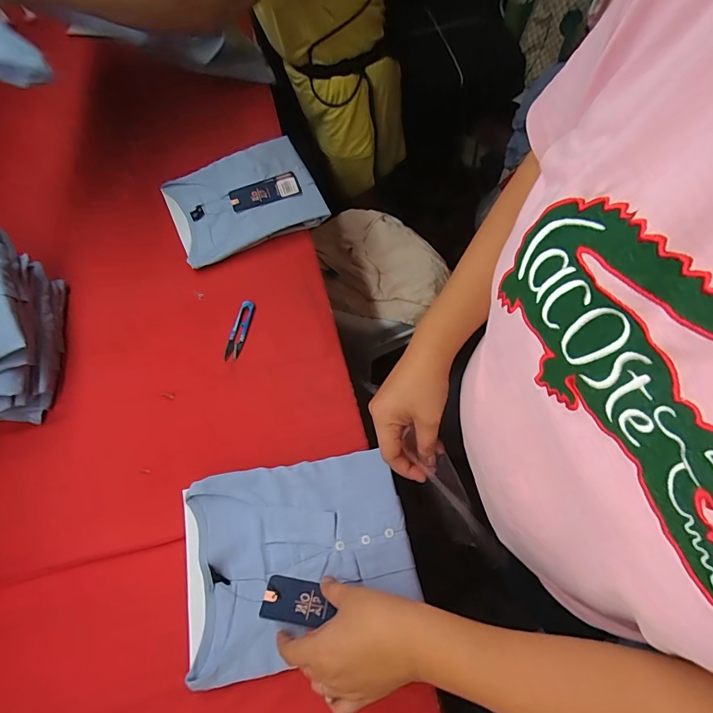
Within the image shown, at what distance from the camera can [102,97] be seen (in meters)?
0.942

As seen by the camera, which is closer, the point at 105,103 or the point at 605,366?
the point at 605,366

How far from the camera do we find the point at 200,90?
0.947 m

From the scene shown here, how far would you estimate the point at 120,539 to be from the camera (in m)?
0.510

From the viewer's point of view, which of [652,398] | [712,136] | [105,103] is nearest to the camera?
[712,136]

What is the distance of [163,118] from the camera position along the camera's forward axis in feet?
3.440

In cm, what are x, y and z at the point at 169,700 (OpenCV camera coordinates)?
(-19.9, 36.6, 44.0)

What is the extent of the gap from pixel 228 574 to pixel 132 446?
0.222 metres

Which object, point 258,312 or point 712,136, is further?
point 258,312

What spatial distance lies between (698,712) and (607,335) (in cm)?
23.6

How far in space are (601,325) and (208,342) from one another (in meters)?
0.545

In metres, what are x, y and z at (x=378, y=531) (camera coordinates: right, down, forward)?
(0.025, 0.201, 0.475)

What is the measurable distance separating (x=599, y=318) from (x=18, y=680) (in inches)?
26.33

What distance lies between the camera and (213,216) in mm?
710

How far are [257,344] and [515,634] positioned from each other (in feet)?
1.557

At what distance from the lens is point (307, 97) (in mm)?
971

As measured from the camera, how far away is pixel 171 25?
61.8 centimetres

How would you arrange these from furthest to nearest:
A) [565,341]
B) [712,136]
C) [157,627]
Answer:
[157,627] > [565,341] > [712,136]

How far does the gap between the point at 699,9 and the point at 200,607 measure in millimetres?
602

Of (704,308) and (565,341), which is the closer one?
(704,308)

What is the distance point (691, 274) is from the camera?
17.7 cm

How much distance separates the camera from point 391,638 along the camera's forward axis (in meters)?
0.355

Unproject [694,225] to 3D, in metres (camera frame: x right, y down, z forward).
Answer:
(0.139, -0.054, 0.170)
